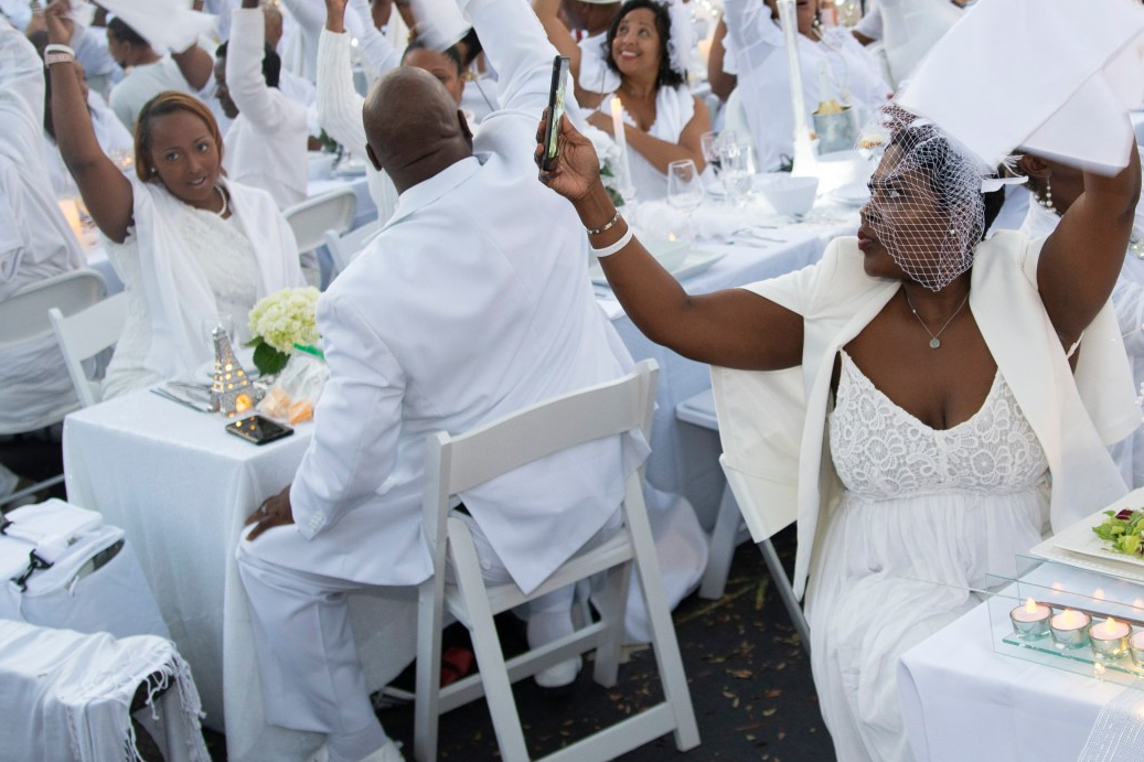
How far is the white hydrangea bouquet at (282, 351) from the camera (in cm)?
407.6
